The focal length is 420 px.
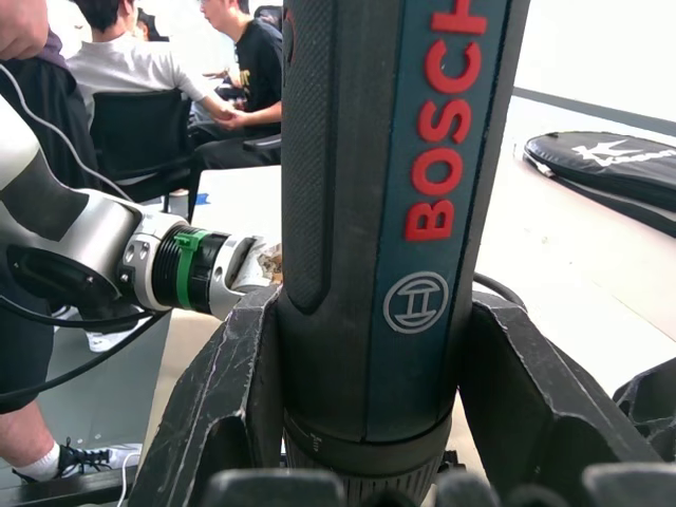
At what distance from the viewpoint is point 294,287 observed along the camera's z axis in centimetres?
7.2

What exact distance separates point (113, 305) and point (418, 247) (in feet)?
0.892

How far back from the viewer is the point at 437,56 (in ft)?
0.180

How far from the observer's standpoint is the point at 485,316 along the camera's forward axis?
7.6 cm

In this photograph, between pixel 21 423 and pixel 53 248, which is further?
pixel 21 423

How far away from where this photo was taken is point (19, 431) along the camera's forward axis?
32.14 inches

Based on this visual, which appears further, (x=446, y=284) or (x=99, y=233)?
(x=99, y=233)

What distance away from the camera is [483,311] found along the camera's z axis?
0.077m

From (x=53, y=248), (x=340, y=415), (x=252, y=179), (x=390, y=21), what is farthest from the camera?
(x=252, y=179)

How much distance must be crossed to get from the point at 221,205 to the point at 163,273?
32.5 cm

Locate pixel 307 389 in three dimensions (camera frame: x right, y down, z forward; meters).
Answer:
(-0.006, 0.026, 0.077)

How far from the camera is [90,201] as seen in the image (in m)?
0.272

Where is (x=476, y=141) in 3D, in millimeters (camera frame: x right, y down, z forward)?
(20, -16, 60)

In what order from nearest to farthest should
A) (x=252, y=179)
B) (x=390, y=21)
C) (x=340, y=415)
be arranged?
(x=390, y=21)
(x=340, y=415)
(x=252, y=179)

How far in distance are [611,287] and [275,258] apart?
0.318 meters

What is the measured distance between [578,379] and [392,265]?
0.032m

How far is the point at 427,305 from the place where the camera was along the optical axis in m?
0.068

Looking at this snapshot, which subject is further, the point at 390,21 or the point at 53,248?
the point at 53,248

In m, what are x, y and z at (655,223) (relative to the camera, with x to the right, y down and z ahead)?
(0.370, -0.032, 0.486)

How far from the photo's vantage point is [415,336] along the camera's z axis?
0.228ft

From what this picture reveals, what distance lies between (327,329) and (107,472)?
1099 mm

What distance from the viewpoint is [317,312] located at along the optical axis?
6.9cm

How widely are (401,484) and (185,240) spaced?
0.720 feet
